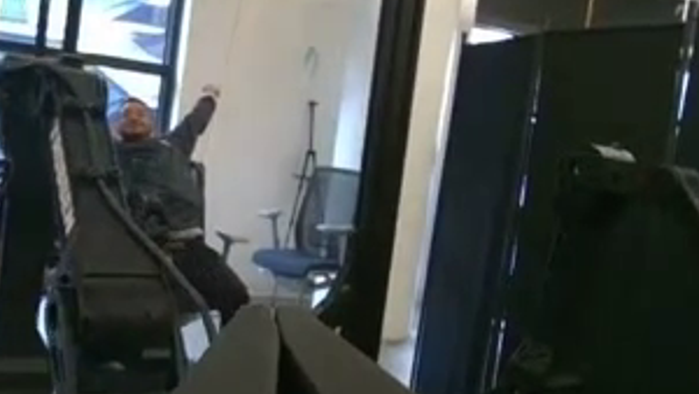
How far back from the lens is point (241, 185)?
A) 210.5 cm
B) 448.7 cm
B
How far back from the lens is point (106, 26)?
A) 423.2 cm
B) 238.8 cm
A
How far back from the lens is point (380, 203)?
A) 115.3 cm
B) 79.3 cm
B
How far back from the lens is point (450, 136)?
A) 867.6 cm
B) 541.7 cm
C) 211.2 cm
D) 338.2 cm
D
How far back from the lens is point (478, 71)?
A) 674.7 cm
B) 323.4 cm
B
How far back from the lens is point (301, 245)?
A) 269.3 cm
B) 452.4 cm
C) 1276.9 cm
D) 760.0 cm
B
